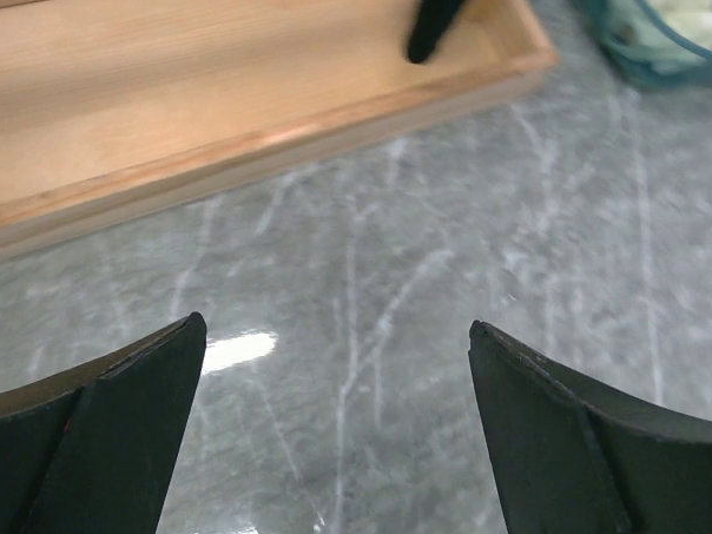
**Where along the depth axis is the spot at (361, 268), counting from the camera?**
Looks like 39.8 cm.

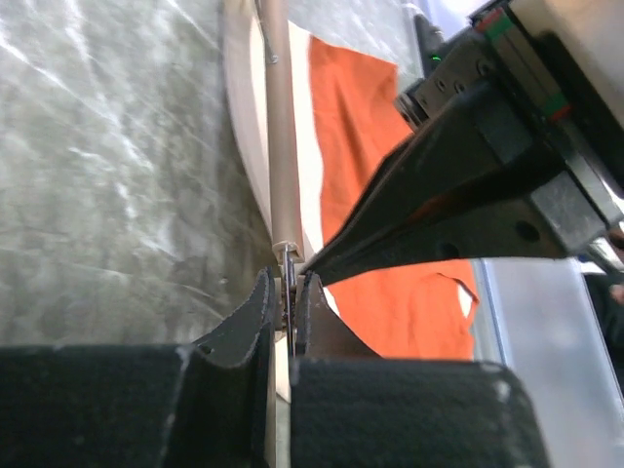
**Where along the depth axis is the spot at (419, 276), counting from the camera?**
Looks like 33.1 cm.

